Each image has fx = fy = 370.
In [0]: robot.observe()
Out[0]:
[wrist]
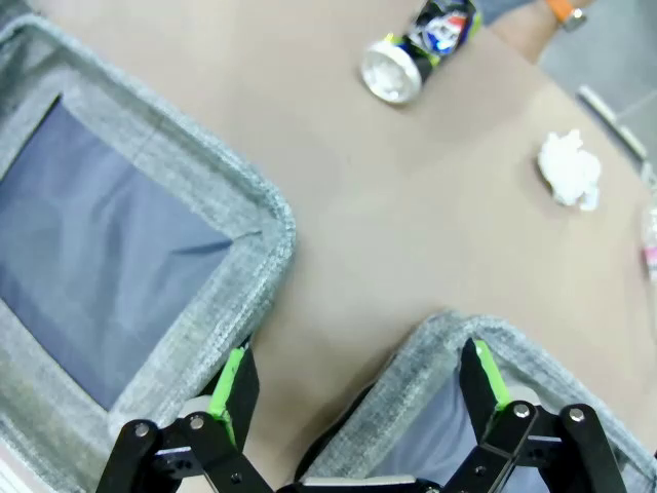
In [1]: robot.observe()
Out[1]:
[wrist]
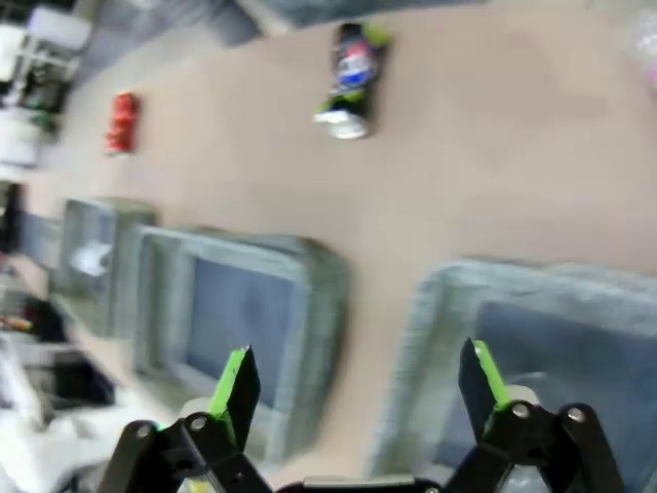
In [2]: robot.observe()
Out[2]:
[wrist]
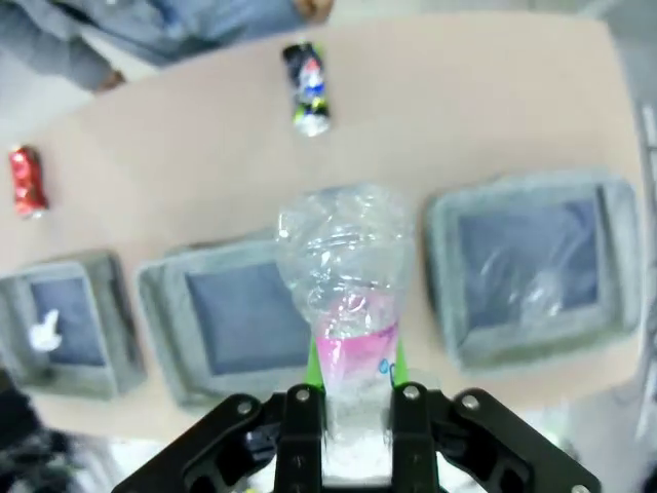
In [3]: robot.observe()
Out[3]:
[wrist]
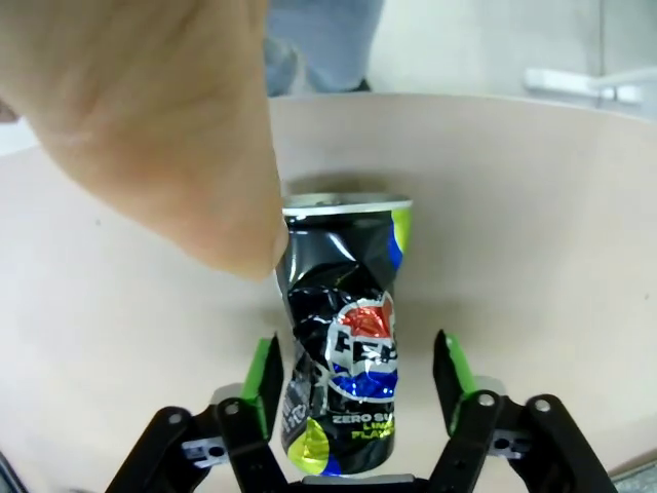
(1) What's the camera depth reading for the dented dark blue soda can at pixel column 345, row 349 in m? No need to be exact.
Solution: ~0.12 meters.
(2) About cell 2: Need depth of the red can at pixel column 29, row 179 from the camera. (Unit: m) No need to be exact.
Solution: ~0.49 meters.
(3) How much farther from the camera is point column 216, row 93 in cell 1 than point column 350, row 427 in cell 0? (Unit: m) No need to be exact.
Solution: 0.29 meters.
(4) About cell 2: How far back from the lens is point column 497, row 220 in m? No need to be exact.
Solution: ~0.45 meters.
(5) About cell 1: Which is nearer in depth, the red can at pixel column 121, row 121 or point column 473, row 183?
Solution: Point column 473, row 183.
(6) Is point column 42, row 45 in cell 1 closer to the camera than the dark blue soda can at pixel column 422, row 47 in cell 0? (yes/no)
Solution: No.
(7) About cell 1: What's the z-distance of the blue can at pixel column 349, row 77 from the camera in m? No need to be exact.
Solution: ~0.33 meters.
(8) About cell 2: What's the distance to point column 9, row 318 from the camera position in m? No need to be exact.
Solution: ~0.51 meters.
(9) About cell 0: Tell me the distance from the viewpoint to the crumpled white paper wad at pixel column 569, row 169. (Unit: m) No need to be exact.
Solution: ~0.26 meters.
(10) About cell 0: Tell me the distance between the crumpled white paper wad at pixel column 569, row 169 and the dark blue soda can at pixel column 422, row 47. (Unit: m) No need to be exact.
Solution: ~0.15 meters.
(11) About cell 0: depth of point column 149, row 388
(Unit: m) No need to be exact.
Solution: ~0.22 meters.
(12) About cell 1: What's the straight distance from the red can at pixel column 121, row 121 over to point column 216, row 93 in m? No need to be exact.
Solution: ~0.25 meters.
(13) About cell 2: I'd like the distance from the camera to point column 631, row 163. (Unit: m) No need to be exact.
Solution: ~0.42 meters.
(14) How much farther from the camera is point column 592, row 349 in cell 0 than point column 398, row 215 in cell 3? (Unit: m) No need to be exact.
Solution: 0.16 meters.
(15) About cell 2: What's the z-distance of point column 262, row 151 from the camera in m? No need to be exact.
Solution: ~0.48 meters.
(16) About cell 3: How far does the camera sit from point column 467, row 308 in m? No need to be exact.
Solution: ~0.16 meters.
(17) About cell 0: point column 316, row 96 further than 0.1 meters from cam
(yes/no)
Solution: Yes.
